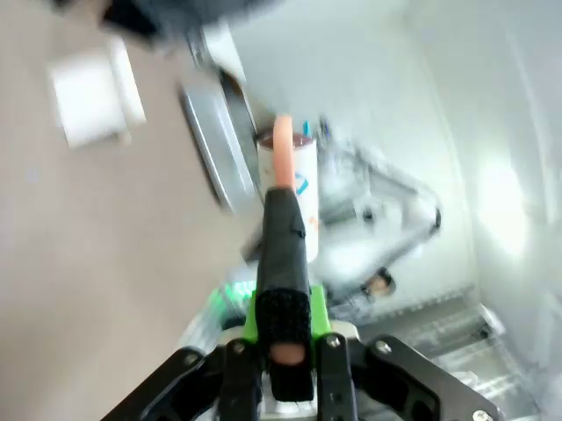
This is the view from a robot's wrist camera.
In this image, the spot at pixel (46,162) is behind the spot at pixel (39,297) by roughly 4.5 cm.
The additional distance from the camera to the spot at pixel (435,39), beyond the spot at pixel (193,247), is 228.1 cm.
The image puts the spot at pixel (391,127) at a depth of 373.8 cm.
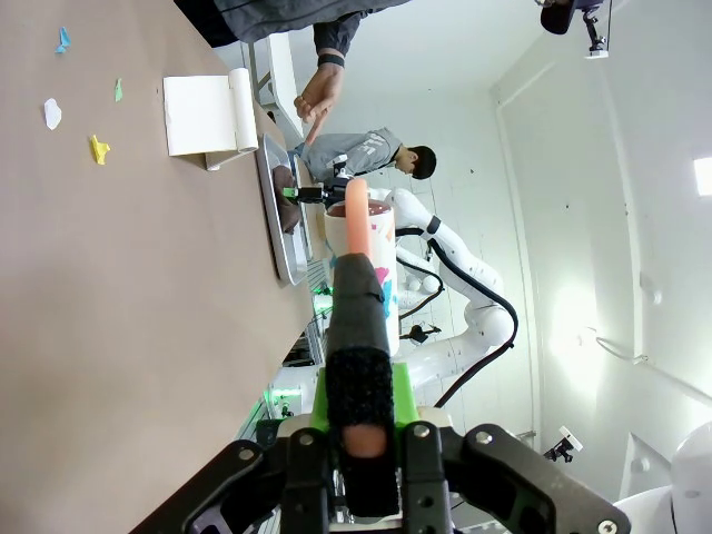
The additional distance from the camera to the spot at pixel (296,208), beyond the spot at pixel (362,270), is 85.6 cm.
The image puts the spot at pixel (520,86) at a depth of 336.2 cm.
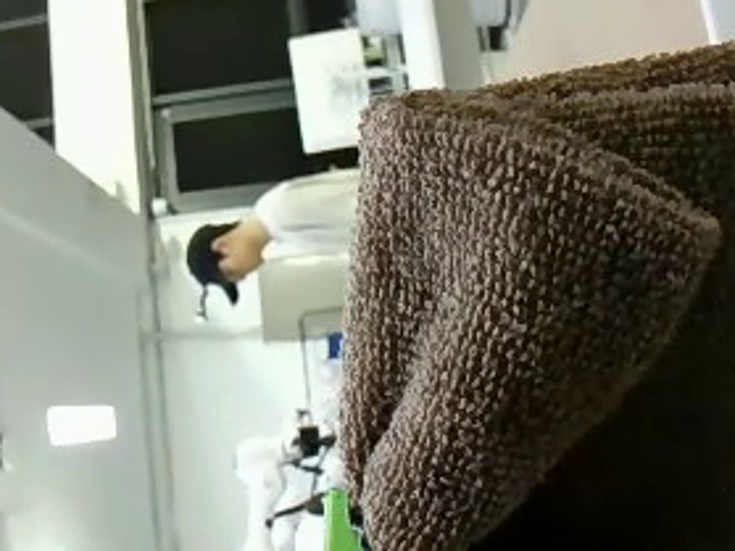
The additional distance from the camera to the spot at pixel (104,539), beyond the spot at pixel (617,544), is 446.1 cm.
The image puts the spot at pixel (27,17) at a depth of 558.9 cm.
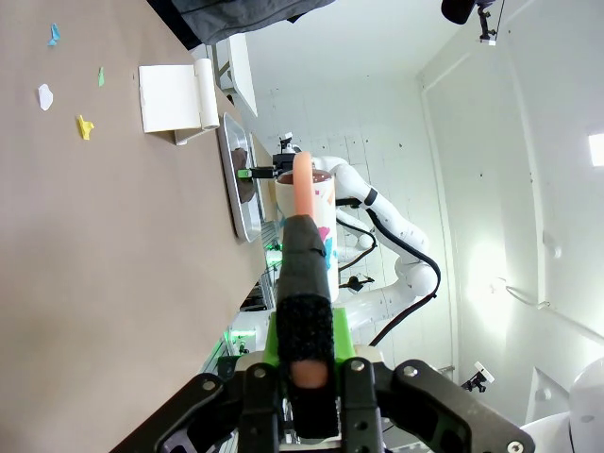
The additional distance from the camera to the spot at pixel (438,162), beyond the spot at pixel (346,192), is 305.9 cm.
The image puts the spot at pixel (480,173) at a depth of 303.4 cm.
